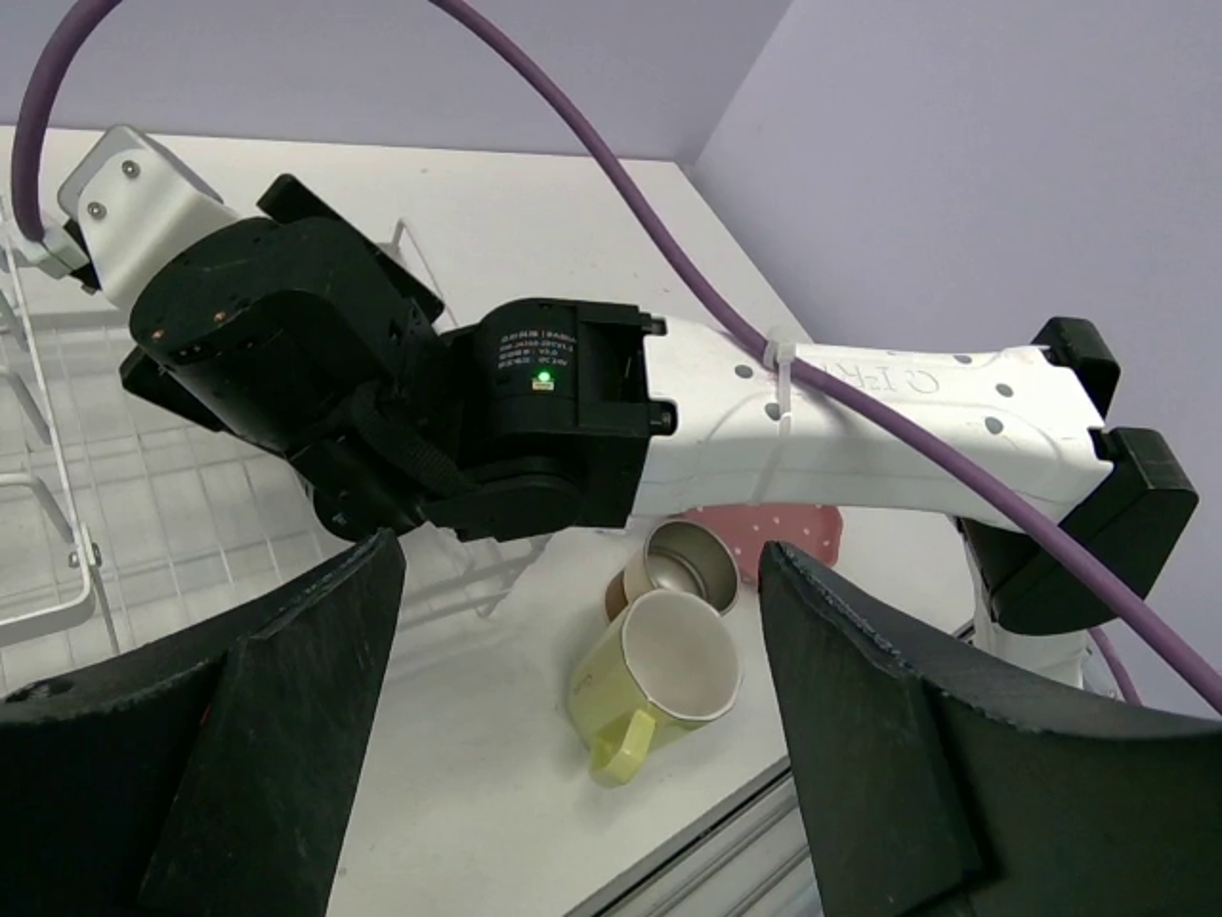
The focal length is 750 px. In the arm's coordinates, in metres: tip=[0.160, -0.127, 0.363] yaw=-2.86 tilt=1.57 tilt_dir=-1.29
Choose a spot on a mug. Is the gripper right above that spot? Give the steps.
Mug: pixel (634, 696)
Going straight down, the gripper lands at: (307, 869)
Offset right in the picture ≈ 0.144 m
Offset up in the picture ≈ 0.086 m
Picture right, in the arm's axes = (cos(yaw), sin(yaw)) = (cos(-2.86), sin(-2.86)) = (-0.961, -0.278)
Picture up, in the arm's axes = (-sin(yaw), cos(yaw)) = (0.278, -0.961)
Move = offset right × picture right + offset up × picture up = 0.144 × (-0.961, -0.278) + 0.086 × (0.278, -0.961) = (-0.114, -0.123) m
Goal = tip + move = (0.160, -0.127) + (-0.114, -0.123) = (0.046, -0.250) m
Length of the move = √((-0.114)² + (-0.123)²) = 0.168 m
Lined up (within 0.02 m)? 0.168 ≥ 0.02, so no
